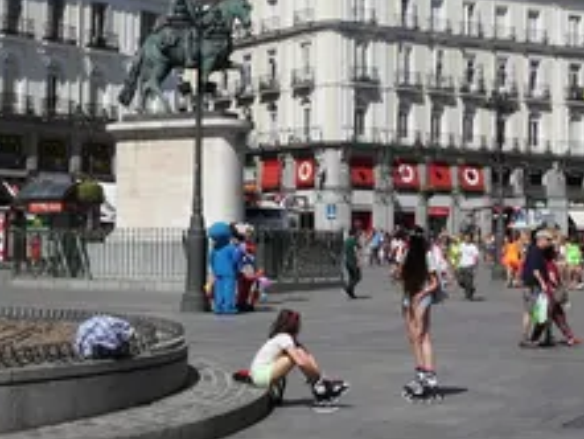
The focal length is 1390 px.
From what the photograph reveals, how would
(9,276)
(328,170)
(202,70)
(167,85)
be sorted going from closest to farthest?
(202,70) < (9,276) < (167,85) < (328,170)

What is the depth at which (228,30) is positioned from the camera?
33062 mm

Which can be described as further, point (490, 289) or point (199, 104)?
point (490, 289)

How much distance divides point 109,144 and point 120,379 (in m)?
56.1

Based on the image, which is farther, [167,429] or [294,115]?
[294,115]

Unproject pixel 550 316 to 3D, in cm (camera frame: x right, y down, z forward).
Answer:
(357, 134, 2007)

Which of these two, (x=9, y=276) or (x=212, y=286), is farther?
(x=9, y=276)

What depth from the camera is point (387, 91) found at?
78.9 m

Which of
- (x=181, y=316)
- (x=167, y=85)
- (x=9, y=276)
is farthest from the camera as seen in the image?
(x=167, y=85)

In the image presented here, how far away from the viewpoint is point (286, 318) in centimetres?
1269

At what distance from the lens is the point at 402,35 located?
7939 centimetres

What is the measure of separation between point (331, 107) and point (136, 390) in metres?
66.7

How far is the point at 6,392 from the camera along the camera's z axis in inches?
364

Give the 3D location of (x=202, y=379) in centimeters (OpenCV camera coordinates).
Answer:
(-84, 149, 1302)

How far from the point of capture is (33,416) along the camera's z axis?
954 centimetres

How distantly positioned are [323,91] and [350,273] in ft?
150

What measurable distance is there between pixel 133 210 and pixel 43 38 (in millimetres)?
31206

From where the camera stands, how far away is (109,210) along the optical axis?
54.5 metres

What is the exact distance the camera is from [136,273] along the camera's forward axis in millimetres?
31968

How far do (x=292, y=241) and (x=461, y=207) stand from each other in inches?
1817

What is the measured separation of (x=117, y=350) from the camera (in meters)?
10.7

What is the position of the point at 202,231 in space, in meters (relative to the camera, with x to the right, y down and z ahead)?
(-1.55, 0.21, 24.10)

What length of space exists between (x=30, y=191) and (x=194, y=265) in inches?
913
